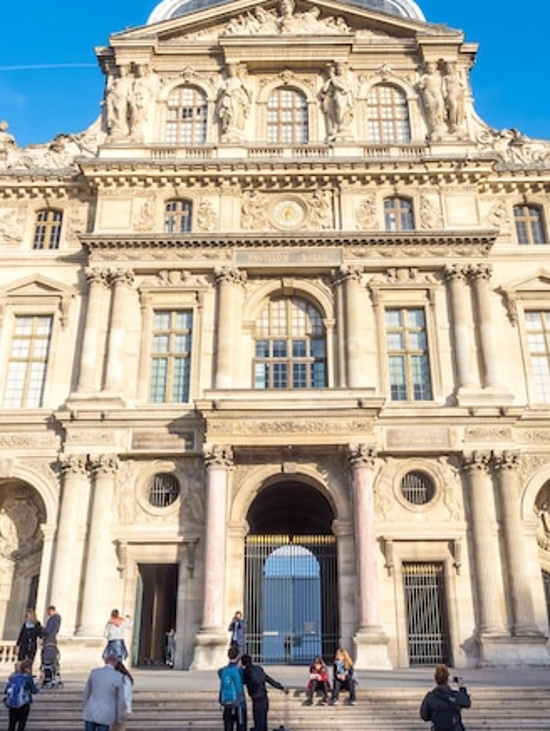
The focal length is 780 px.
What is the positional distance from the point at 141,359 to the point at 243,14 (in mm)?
16484

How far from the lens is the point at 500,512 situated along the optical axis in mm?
25813

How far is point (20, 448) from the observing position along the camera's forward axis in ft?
89.6

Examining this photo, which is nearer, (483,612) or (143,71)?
(483,612)

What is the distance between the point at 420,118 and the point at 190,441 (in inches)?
647

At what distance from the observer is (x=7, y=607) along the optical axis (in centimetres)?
2698

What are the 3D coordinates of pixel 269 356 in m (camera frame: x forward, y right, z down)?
(28.56, -0.21, -0.36)

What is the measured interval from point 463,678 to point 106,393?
1435cm

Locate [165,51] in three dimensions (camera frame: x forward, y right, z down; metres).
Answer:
(32.86, -4.77, -13.61)

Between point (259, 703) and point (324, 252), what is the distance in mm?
18834

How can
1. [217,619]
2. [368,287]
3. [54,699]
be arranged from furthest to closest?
1. [368,287]
2. [217,619]
3. [54,699]

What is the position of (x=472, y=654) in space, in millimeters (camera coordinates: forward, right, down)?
(24493, 6051, 8827)

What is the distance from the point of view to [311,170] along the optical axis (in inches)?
1161

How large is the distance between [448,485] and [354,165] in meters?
12.4

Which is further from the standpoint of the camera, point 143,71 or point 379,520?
point 143,71

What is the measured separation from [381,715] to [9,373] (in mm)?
18561

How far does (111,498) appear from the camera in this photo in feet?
86.3

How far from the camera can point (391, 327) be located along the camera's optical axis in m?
28.5

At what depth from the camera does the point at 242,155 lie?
30666 millimetres

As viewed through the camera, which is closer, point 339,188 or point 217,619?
point 217,619

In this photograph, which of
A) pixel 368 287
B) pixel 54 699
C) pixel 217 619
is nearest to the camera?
pixel 54 699

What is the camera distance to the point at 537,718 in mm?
16146

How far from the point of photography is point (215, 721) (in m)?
16.1
